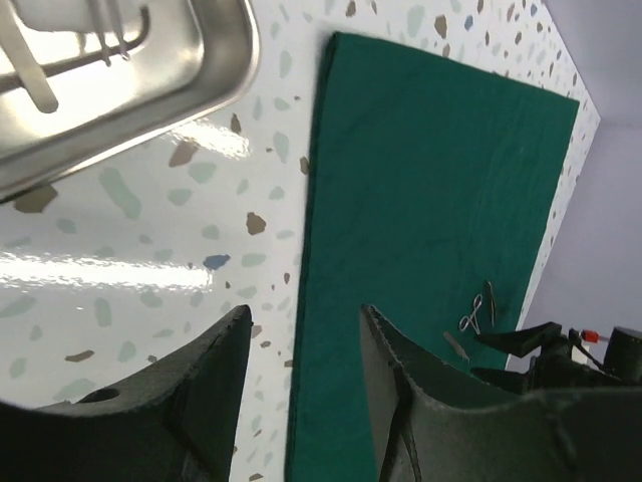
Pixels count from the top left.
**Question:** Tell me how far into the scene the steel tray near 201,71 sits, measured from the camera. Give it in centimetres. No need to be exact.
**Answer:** That's 22 cm.

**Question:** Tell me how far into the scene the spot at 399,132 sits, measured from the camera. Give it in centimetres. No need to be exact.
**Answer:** That's 36 cm.

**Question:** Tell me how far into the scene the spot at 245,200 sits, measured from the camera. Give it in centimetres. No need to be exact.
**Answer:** That's 27 cm.

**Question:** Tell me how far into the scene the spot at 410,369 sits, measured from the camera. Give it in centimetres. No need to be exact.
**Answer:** That's 9 cm.

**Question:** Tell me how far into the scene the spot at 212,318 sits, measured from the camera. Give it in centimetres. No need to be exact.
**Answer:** That's 28 cm.

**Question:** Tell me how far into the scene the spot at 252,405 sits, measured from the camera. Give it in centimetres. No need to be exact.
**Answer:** That's 34 cm.

